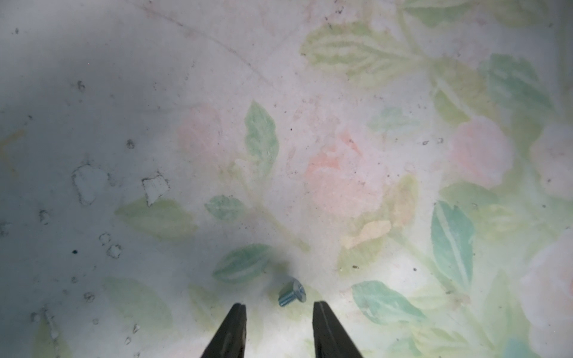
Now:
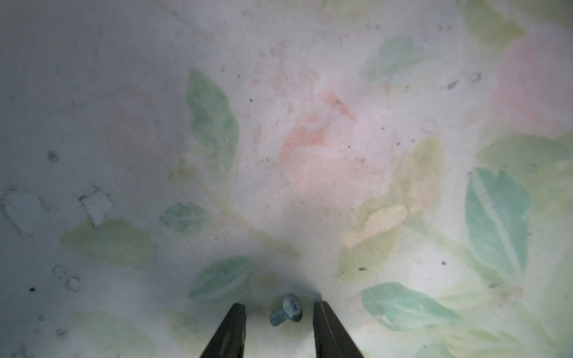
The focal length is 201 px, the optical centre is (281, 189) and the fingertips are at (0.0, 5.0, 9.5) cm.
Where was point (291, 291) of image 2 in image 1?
[299, 279]
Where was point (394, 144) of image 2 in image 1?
[385, 175]
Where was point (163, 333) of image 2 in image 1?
[182, 306]
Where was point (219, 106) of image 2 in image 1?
[267, 129]
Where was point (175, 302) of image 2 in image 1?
[200, 278]
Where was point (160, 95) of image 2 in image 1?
[226, 114]
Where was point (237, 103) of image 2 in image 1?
[281, 130]
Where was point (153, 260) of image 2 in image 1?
[190, 238]
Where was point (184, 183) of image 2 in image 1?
[230, 180]
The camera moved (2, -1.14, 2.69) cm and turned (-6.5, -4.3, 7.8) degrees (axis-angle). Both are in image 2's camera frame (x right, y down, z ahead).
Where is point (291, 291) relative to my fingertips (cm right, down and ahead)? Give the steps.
In image 1: (299, 279)
Lens distortion: small
With the camera's turn undone = (299, 279) rotated by (6.5, 4.3, -7.8) degrees = (323, 250)
Disparity in y = 250 − 291 = -41 px
Pixels from centre = 250 − 189 = 61 px
Depth = (focal length × move down − pixels from centre × move ahead) / disparity = (201 × (-1.14) − 61 × 2.69) / (-41) = (-229.14 − 164.09) / (-41) = -393.23 / (-41) = 9.6 cm
Right of the camera ≈ 0.5 cm
Down from the camera ≈ 4.6 cm
From the fingertips = (right, down, depth) − fingertips = (0.5, 4.6, 9.6) − (0.0, 5.0, 9.5) = (0.5, -0.4, 0.1) cm
Between the fingers? yes
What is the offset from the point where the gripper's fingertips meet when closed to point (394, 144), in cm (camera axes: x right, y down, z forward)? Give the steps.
In image 1: (385, 175)
Lens distortion: small
With the camera's turn undone = (385, 175) rotated by (6.5, 4.3, -7.8) degrees = (402, 135)
Disparity in y = 135 − 144 = -9 px, too small to triangulate
Depth ≈ 7.9 cm
Right of the camera = (x − centre x) × depth / focal length = (394 − 281) × 7.9 / 201 = 4.4 cm
Down from the camera = (y − centre y) × depth / focal length = (144 − 189) × 7.9 / 201 = -1.8 cm
From the fingertips = (right, down, depth) − fingertips = (4.4, -1.8, 7.9) − (0.0, 5.0, 9.5) = (4.4, -6.8, -1.6) cm
Between the fingers? no
